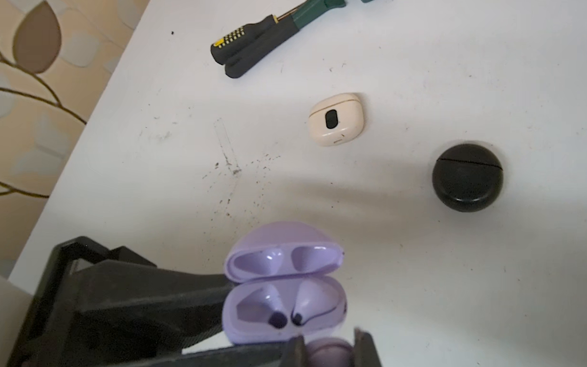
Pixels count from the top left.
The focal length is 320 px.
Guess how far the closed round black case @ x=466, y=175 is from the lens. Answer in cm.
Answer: Roughly 22.4 cm.
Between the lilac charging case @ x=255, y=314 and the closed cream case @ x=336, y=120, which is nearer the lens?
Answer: The lilac charging case sits closer.
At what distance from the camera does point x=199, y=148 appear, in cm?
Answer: That's 40.6 cm.
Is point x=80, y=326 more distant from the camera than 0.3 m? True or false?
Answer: False
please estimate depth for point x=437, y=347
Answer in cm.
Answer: 21.6 cm.
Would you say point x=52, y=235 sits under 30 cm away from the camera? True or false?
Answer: False
